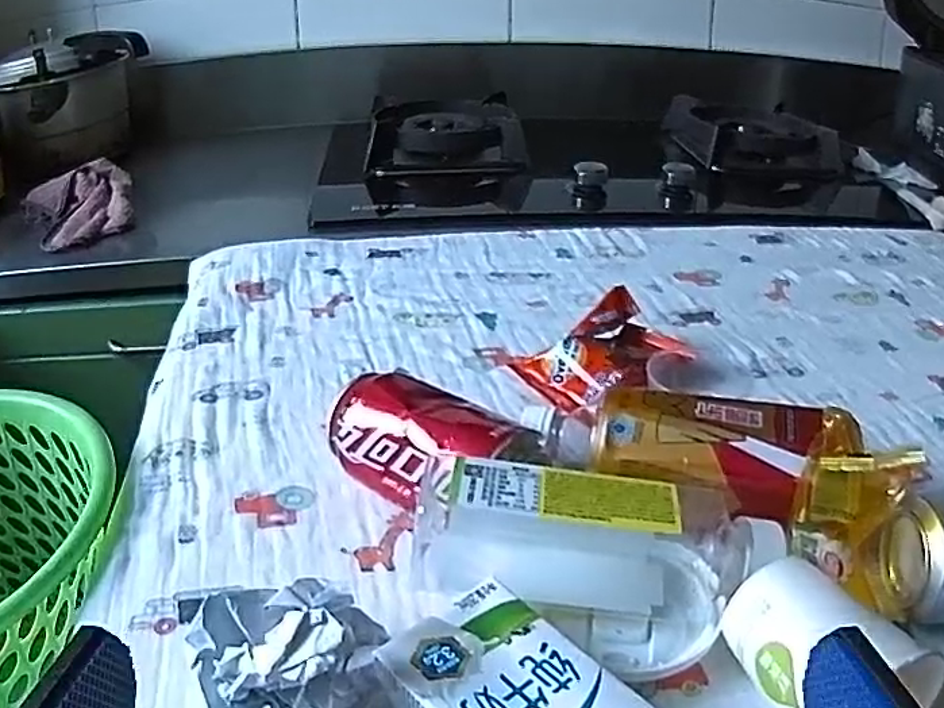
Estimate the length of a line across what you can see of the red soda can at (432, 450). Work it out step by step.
Actual size ≈ 6.4 cm
Edges: (405, 509), (459, 395)
Size in pixels = sqrt((459 - 405)^2 + (509 - 395)^2) = 126 px
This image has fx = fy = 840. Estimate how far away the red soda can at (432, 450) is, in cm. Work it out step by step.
Distance from the camera = focal length * actual size / size in pixels = 840 * 6.4 / 126 = 42.7 cm
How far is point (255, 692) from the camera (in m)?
0.30
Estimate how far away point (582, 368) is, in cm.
51.9
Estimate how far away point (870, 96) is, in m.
1.26
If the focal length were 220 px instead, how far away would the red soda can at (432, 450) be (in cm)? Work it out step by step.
Distance from the camera = focal length * actual size / size in pixels = 220 * 6.4 / 126 = 11.2 cm
